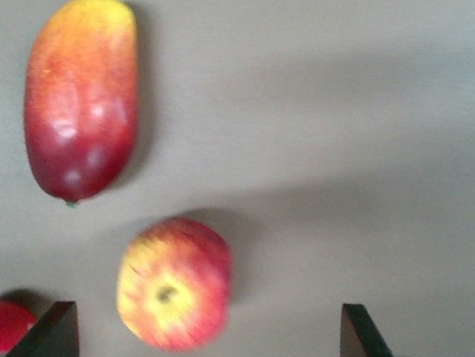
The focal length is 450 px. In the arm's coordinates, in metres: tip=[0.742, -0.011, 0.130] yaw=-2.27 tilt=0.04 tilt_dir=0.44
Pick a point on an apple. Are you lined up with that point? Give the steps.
Apple: pixel (174, 282)
Spot straight below the gripper: (224, 259)
Error right in the image ≈ -0.027 m
Error up in the image ≈ -0.010 m
Image right, in the arm's axes = (cos(yaw), sin(yaw)) = (cos(-2.27), sin(-2.27)) = (-0.644, -0.765)
Image up, in the arm's axes = (-sin(yaw), cos(yaw)) = (0.765, -0.644)
Move = error right × image right + error up × image up = -0.027 × (-0.644, -0.765) + (-0.010) × (0.765, -0.644) = (0.010, 0.027) m
Target = tip + move = (0.742, -0.011) + (0.010, 0.027) = (0.752, 0.016) m
Distance to move = √(0.010² + 0.027²) = 0.029 m
Lined up (within 0.02 m)? 0.029 ≥ 0.02, so no
